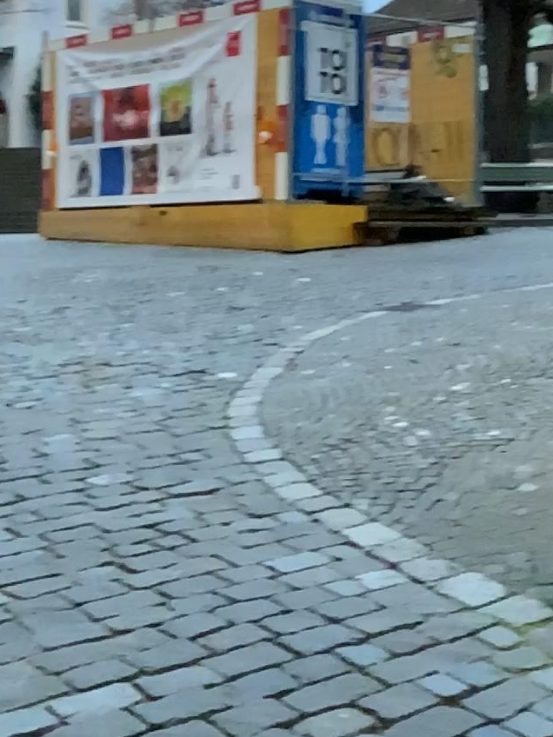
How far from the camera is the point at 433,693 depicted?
3.42m

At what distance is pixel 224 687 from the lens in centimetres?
342

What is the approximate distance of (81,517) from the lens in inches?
188

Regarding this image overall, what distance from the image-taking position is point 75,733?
10.3ft

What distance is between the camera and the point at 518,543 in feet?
14.7

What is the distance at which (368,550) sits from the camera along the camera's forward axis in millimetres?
4512

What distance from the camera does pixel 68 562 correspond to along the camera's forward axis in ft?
14.2
